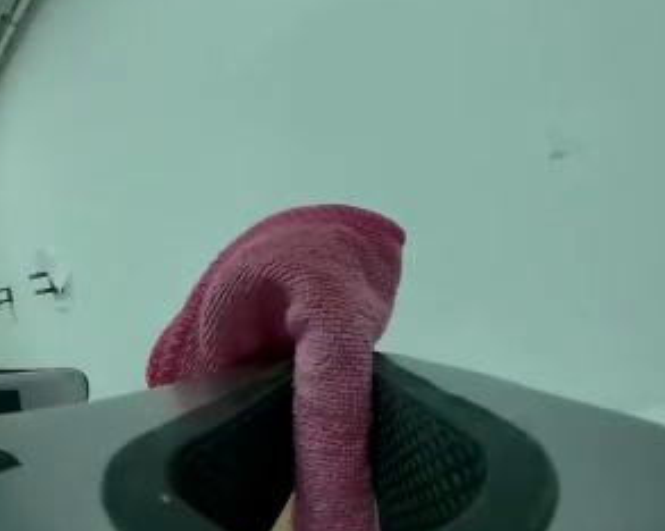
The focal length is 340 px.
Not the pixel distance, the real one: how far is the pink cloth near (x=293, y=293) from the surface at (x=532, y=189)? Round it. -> Roughly 45 cm.
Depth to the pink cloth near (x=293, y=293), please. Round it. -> About 10 cm.
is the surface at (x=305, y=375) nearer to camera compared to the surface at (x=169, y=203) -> yes
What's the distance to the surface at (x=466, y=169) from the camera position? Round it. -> I'd estimate 46 cm.
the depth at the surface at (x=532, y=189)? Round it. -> It's 42 cm away.
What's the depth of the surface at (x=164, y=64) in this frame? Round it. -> It's roughly 72 cm from the lens.
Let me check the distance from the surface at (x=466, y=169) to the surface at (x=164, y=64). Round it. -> That's roughly 78 cm.
